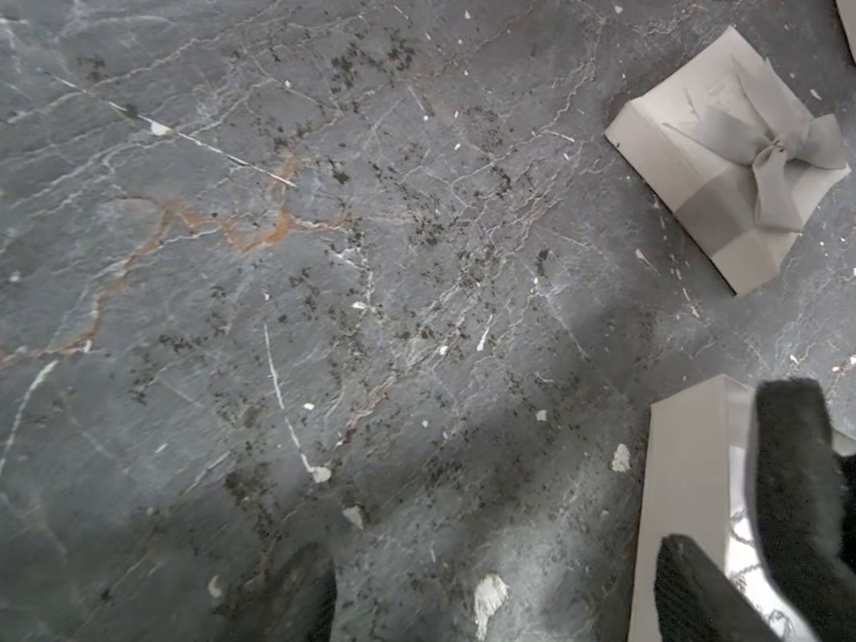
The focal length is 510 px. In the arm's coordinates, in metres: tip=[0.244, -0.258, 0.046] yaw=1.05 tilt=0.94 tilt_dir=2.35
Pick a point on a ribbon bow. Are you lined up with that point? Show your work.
Ribbon bow: at (775, 160)
Where the gripper would land if lowered straight down: (449, 564)
Offset right in the picture: about 0.101 m
Offset up in the picture: about 0.115 m
Picture right, in the arm's axes = (cos(yaw), sin(yaw)) = (cos(1.05), sin(1.05)) = (0.498, 0.867)
Picture up, in the arm's axes = (-sin(yaw), cos(yaw)) = (-0.867, 0.498)
Move = offset right * picture right + offset up * picture up = 0.101 * (0.498, 0.867) + 0.115 * (-0.867, 0.498) = (-0.049, 0.145) m
New position = tip + move = (0.244, -0.258) + (-0.049, 0.145) = (0.195, -0.113) m
Distance to move = sqrt((-0.049)^2 + 0.145^2) = 0.153 m
Lined up (within 0.02 m)? 0.153 >= 0.02, so no
